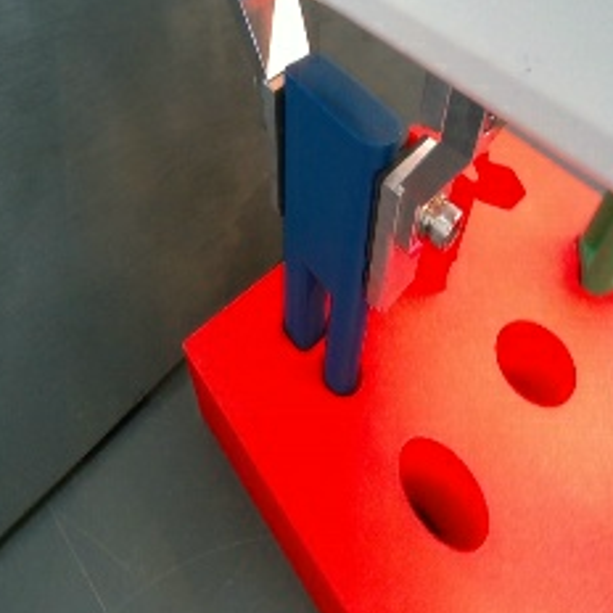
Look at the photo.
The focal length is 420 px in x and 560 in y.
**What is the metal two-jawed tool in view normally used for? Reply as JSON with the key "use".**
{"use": "gripping and holding objects"}

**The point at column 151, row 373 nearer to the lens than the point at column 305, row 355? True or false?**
False

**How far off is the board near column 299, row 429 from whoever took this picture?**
17 cm

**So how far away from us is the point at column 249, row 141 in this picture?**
26 cm

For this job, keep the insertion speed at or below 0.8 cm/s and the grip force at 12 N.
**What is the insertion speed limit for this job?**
0.8 cm/s

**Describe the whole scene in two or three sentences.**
A red block with several round holes sits on a dark grey surface beside a dark grey upright panel. Metal jaws grip a blue piece whose two prongs reach the top of the block. Part of a green piece can be seen at the right edge, and a pale grey part of the gripper crosses the top right corner.

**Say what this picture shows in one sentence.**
Metal gripper jaws hold a blue two-pronged piece at a red block with holes in it.

